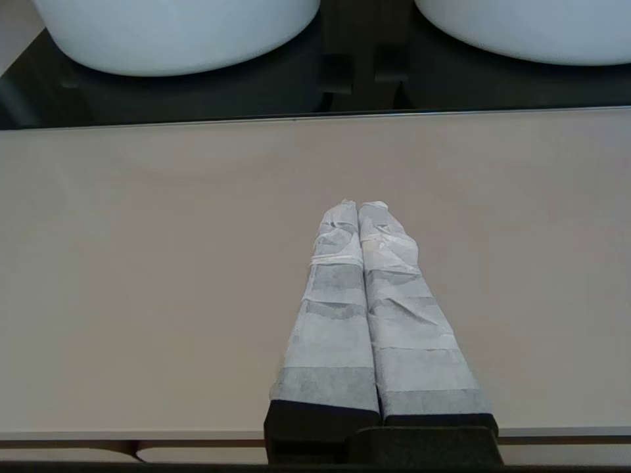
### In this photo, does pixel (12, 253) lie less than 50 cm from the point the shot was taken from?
yep

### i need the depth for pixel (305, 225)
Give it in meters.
0.310 m

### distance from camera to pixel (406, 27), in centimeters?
50.1 cm

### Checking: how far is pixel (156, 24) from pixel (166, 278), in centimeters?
25.6 cm

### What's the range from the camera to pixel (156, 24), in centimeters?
40.0 cm

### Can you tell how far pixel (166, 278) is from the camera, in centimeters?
28.7 cm

